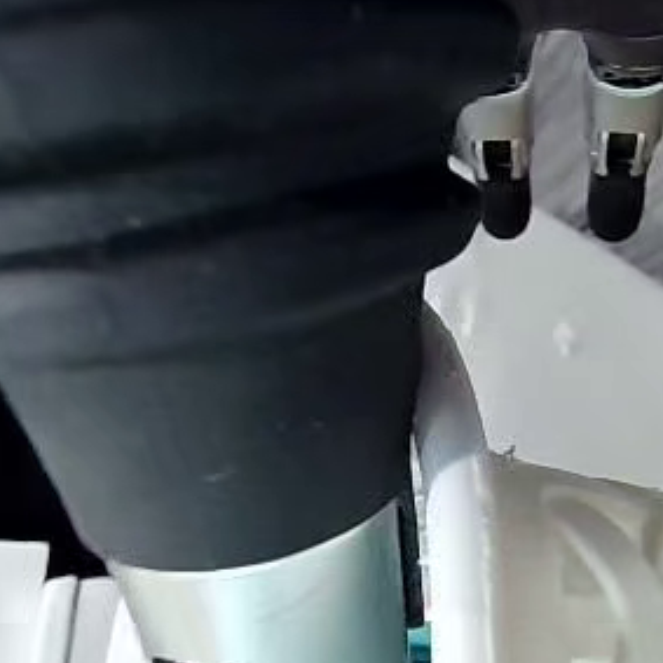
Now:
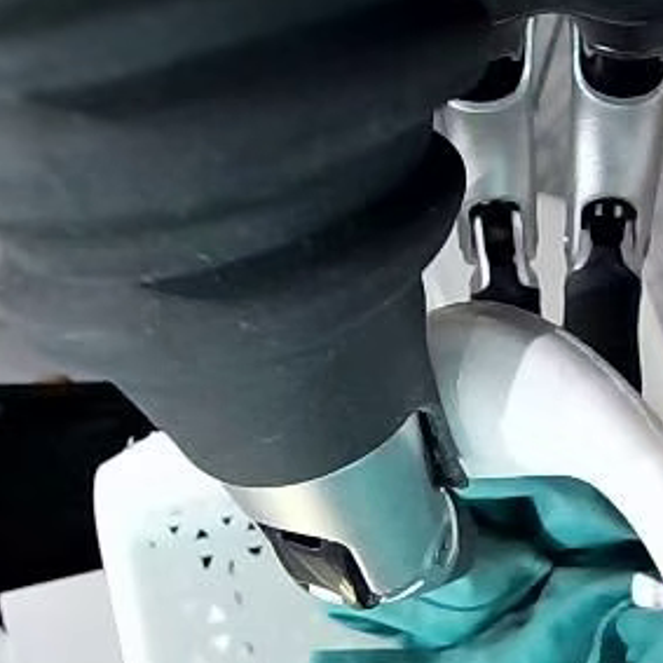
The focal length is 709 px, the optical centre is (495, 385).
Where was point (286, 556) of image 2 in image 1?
on the gripper
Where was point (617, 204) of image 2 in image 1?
moved
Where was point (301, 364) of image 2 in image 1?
on the gripper
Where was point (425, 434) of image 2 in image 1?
on the gripper
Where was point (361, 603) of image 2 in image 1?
on the gripper
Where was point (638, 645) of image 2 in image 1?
out of view
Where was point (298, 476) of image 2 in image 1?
on the gripper
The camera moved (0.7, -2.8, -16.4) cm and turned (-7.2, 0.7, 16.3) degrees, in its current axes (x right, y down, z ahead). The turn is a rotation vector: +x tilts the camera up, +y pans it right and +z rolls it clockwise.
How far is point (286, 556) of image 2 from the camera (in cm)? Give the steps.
Same point in image 1: it moves with the camera, so can't triangulate
Estimated depth: about 8.7 cm
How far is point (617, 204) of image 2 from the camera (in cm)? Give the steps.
Same point in image 1: it moved, so can't triangulate
Estimated depth: about 13.6 cm
